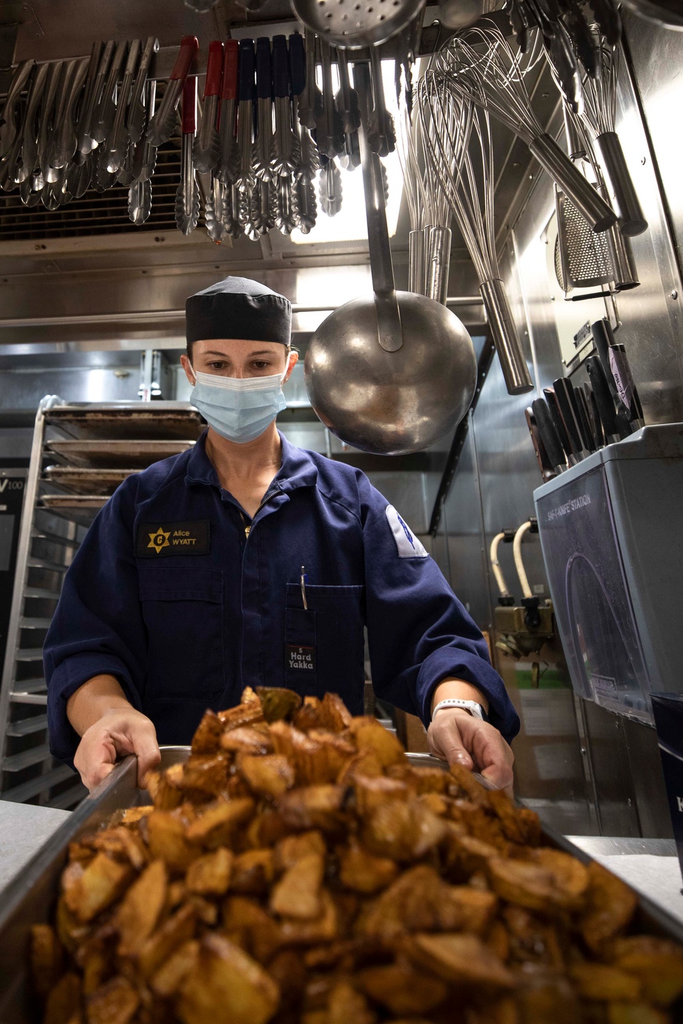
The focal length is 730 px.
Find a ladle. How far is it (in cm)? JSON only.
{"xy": [387, 346], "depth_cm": 92.9}
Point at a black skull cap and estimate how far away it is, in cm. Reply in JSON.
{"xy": [239, 313], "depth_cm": 136.9}
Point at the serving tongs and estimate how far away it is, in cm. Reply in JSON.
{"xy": [188, 163], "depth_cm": 106.0}
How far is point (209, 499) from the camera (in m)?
1.42
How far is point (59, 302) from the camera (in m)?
1.96
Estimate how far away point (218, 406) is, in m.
1.38
